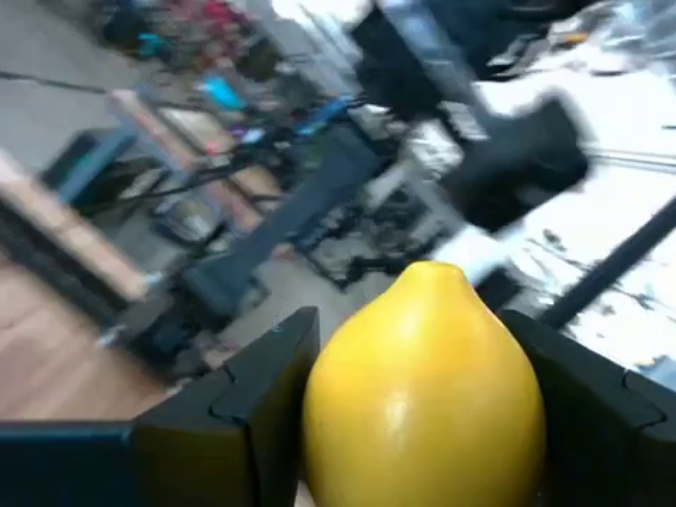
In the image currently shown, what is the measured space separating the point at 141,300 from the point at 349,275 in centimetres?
117.2

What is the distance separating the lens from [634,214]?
3530mm

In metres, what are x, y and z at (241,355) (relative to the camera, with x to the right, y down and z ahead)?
(-0.017, 0.018, 0.081)

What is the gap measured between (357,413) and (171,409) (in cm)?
2.7

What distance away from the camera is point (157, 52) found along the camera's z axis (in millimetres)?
5050

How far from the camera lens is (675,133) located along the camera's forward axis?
2.575m

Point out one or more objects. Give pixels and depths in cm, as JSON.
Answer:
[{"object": "yellow lemon", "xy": [421, 386], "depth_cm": 6.8}]

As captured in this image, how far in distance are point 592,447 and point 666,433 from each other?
1.5 cm

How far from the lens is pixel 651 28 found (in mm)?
1987

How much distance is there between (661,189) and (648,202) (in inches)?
7.84

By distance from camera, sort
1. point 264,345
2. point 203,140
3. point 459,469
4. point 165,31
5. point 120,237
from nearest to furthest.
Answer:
point 459,469 < point 264,345 < point 203,140 < point 120,237 < point 165,31

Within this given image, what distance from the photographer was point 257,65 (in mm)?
5004

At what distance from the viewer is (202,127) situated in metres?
1.944

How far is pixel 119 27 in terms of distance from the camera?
489.4 cm

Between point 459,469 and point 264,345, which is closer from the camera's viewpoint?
point 459,469

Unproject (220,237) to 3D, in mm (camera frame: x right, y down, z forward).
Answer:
(-697, -96, 2765)

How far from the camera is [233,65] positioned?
16.578 feet

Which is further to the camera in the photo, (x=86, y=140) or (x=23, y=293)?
(x=86, y=140)
